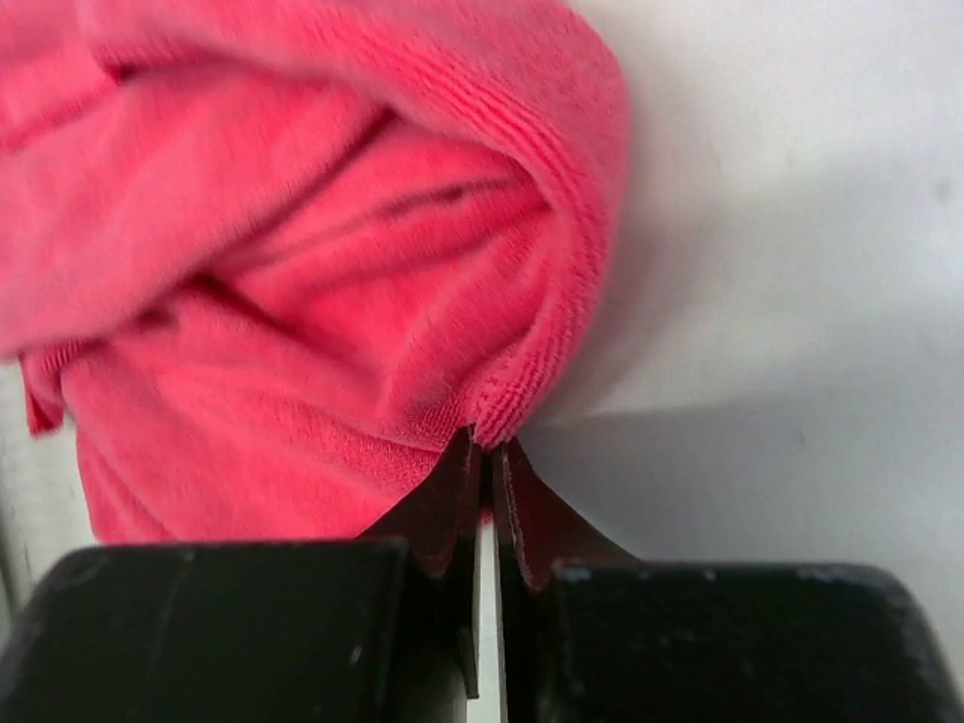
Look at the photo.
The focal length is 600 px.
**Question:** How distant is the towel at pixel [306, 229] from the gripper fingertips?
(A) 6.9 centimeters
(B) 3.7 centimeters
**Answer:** A

